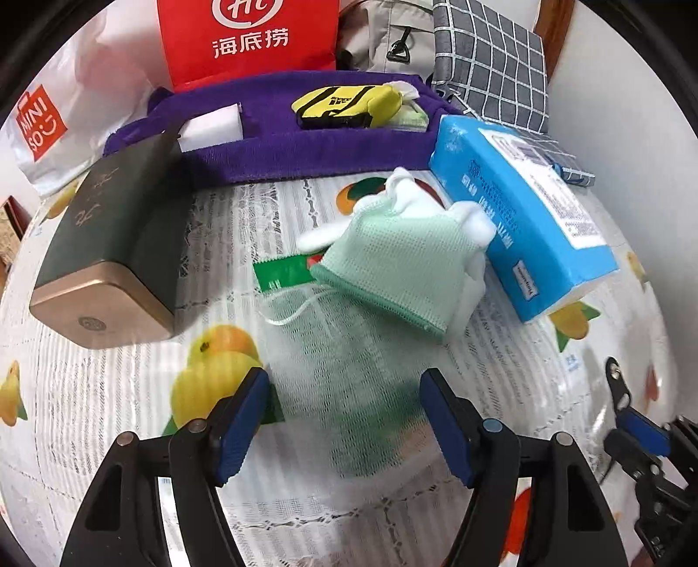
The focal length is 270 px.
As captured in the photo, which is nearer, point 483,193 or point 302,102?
point 483,193

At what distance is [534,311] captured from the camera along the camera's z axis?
135 mm

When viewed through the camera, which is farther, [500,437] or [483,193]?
[483,193]

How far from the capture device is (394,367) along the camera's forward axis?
13.0cm

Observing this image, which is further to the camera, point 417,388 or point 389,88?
point 389,88

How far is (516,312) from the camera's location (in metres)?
0.15

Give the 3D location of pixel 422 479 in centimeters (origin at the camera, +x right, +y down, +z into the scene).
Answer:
(3.7, 8.4, 10.4)

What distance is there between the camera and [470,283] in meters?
0.13

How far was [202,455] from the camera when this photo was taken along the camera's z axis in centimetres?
6.1

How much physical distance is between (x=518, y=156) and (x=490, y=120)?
0.24 meters

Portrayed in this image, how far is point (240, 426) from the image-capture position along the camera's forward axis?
0.266 feet

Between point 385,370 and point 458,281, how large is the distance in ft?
0.19

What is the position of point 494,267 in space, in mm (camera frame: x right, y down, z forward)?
(104, -25, 165)

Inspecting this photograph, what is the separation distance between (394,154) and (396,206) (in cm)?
8.8

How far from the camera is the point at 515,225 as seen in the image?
132mm

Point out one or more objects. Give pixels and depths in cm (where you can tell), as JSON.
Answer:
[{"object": "purple cloth", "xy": [332, 153], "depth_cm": 17.6}, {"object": "green mesh bag", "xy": [393, 262]}, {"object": "yellow pouch", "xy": [345, 107], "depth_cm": 19.1}, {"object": "blue tissue pack", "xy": [524, 227], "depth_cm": 12.6}]

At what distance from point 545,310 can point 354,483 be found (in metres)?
0.14

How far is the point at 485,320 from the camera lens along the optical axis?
14.6cm
